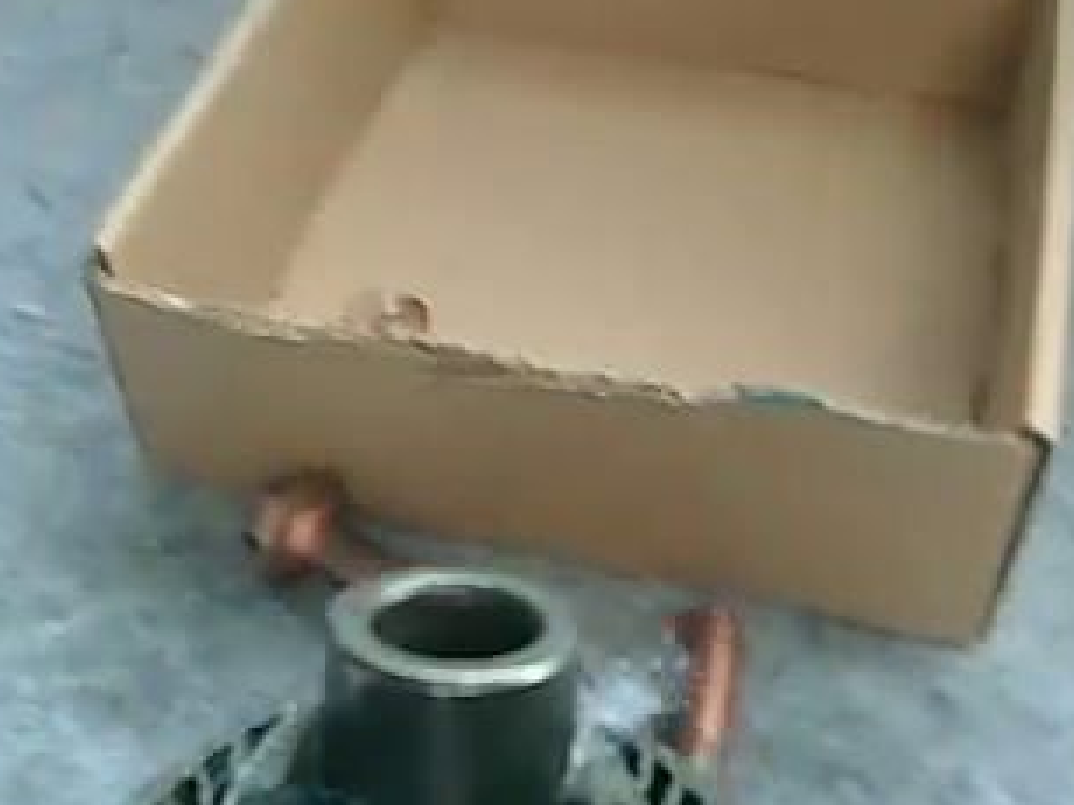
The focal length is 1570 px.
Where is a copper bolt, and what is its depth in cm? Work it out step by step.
Position in the image: (302, 533)
Endpoints: (325, 474), (325, 575)
Span in pixels = 575 - 474 = 101 px
True span: about 1.8 cm
Distance = focal length * true span / span in pixels = 1570 * 1.8 / 101 = 28.0 cm
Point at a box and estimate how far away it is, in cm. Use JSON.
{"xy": [708, 141], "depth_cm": 35.2}
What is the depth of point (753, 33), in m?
0.360
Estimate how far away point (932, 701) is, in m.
0.255
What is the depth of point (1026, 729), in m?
0.252
